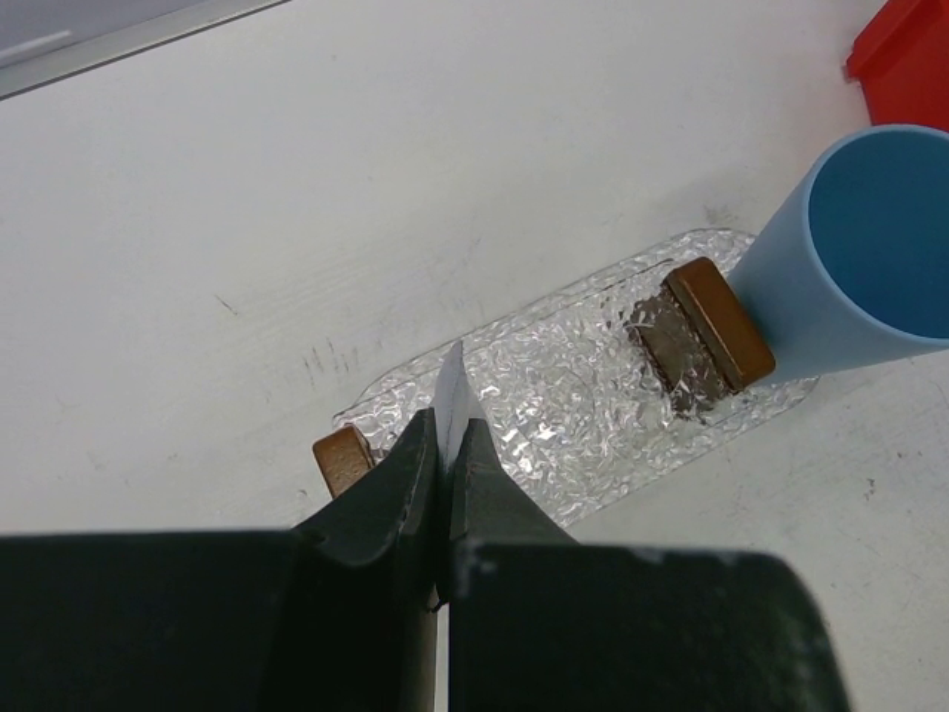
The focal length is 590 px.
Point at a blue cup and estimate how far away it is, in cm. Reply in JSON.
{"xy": [857, 312], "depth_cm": 19.7}
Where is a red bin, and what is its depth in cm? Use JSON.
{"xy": [897, 60], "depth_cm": 34.3}
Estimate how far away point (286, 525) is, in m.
0.304
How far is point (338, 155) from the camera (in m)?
0.359
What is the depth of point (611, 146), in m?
0.365
